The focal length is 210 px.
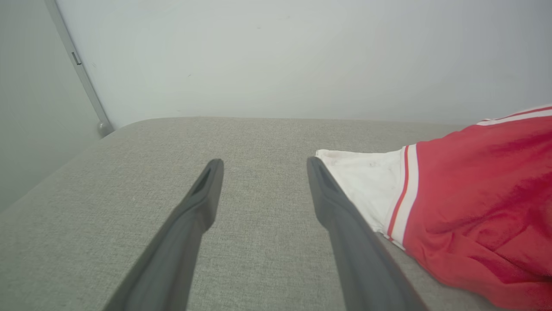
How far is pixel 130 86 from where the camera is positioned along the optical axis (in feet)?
2.12

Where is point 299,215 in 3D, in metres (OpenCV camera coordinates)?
(0.027, 0.070, 0.222)

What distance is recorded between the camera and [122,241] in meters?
0.20

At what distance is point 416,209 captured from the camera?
198 millimetres

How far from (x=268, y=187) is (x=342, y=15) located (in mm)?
463

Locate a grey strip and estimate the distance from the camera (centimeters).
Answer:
(82, 73), 62.4 centimeters

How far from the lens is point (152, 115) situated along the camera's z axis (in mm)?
698

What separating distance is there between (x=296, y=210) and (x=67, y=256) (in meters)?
0.23

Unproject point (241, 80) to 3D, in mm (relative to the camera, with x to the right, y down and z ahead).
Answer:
(-91, -195, 600)

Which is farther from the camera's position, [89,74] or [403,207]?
[89,74]

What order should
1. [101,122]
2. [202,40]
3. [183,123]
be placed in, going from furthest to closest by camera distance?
1. [101,122]
2. [202,40]
3. [183,123]

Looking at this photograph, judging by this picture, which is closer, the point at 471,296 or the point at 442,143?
the point at 471,296

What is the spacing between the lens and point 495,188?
0.600 feet

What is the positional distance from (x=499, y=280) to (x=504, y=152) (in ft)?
0.44

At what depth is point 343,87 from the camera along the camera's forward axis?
580mm

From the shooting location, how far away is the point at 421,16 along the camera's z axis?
0.47 m

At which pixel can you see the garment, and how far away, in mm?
[474,207], 180 mm

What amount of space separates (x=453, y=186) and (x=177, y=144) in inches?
14.87

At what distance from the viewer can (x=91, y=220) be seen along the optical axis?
22.7 centimetres
